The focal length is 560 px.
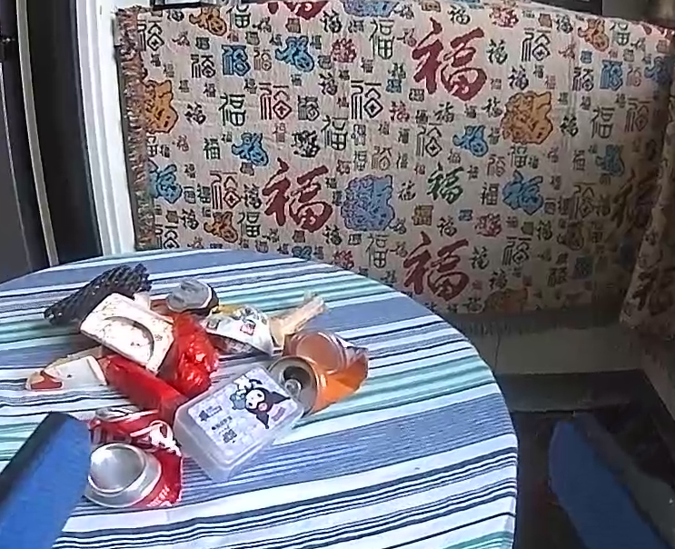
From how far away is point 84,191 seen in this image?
2.906ft

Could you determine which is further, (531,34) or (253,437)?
(531,34)

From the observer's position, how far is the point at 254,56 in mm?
835

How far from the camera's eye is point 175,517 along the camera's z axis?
1.164 ft

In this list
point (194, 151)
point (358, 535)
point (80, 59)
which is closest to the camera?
point (358, 535)

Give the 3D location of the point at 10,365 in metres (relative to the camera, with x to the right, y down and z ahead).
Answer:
(-0.336, 0.098, 0.502)

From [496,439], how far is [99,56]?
0.80 m

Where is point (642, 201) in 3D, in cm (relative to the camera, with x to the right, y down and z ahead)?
(55.8, -12.8, 90.8)

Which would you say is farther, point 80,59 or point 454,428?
point 80,59

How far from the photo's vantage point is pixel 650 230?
0.88 meters

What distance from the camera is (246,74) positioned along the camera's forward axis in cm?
84.8

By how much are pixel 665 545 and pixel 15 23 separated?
1052 mm

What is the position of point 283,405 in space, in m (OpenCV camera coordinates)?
(-0.041, 0.102, 0.427)

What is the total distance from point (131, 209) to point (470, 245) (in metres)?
0.61

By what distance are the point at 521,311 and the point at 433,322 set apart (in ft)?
1.52

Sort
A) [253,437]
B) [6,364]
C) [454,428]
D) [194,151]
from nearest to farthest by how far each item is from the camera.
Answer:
[253,437] → [454,428] → [6,364] → [194,151]

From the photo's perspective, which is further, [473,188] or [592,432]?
[473,188]

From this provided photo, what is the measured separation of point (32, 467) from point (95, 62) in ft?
2.87

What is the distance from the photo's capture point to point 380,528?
1.167 ft

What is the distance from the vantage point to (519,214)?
934 millimetres

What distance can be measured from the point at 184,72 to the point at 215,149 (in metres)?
0.14

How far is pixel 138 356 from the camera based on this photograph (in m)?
0.47

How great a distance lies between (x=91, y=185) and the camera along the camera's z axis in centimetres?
88.1
